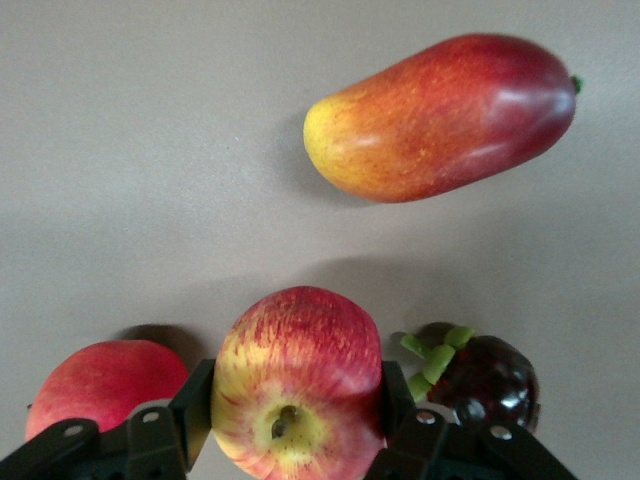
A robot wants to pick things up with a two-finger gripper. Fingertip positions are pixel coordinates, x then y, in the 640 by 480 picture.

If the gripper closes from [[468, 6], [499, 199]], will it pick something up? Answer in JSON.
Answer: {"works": true}

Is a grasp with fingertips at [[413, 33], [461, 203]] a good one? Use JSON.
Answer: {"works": true}

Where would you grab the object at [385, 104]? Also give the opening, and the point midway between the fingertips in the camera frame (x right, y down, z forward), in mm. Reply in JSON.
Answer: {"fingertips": [[406, 32], [462, 206]], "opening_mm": 85, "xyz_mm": [53, -58, 184]}

